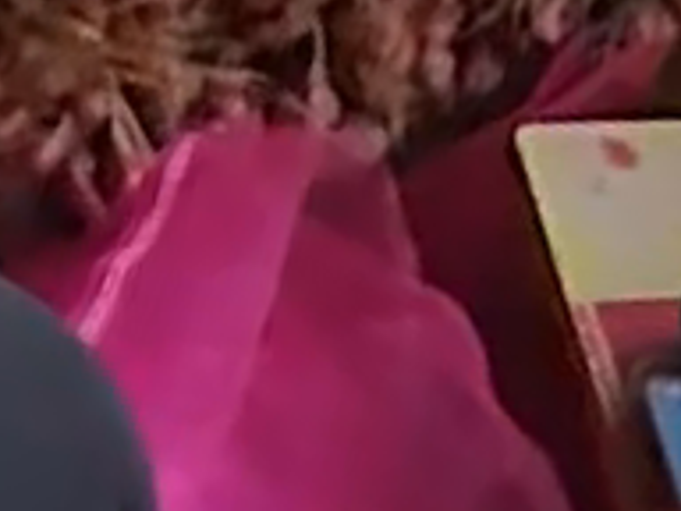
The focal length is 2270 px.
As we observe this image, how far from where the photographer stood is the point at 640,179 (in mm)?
1014

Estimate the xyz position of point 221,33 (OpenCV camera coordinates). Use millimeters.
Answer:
(-56, -104, 1069)

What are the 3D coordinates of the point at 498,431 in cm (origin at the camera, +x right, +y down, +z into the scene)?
(6.0, 6.7, 86.7)

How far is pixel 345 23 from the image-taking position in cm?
106.2

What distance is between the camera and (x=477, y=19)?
108.6cm

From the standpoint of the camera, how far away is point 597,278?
0.97 metres

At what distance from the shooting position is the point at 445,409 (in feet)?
2.87

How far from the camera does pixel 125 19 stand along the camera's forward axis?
3.498 feet

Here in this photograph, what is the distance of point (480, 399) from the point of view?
2.873 ft

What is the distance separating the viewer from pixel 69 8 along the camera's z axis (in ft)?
3.49

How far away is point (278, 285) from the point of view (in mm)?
923

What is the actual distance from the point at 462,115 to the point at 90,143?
18.1 cm

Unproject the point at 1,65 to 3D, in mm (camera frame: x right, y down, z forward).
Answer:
(-156, -87, 1052)

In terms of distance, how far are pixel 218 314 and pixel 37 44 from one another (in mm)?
218

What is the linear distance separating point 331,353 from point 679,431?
0.461ft
